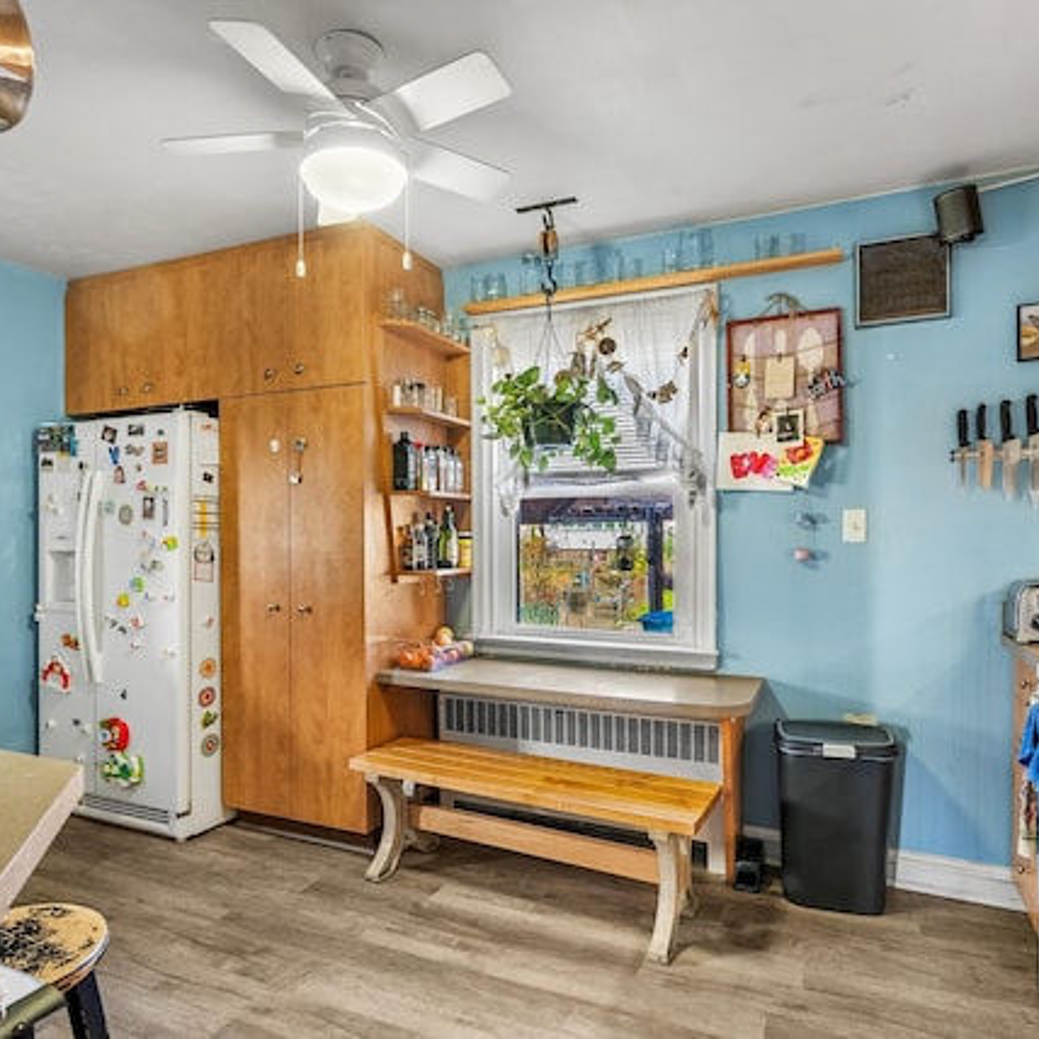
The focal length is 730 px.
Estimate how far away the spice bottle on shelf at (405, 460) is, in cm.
308.6
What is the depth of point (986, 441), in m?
2.561
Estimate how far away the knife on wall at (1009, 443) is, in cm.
252.3
